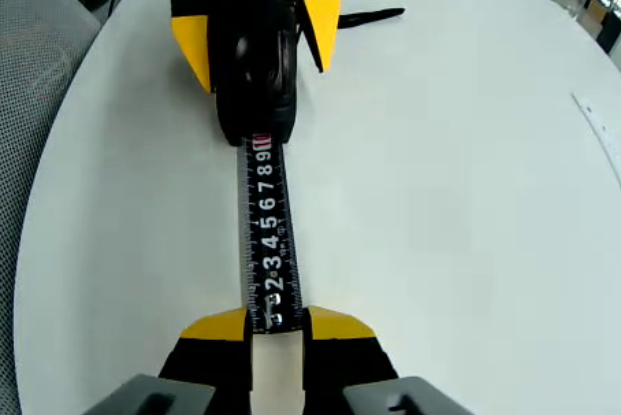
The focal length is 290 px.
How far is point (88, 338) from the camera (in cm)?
11.4
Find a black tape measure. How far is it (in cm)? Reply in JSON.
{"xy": [264, 212], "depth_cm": 13.7}
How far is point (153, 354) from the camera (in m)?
0.114
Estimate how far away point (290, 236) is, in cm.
13.3
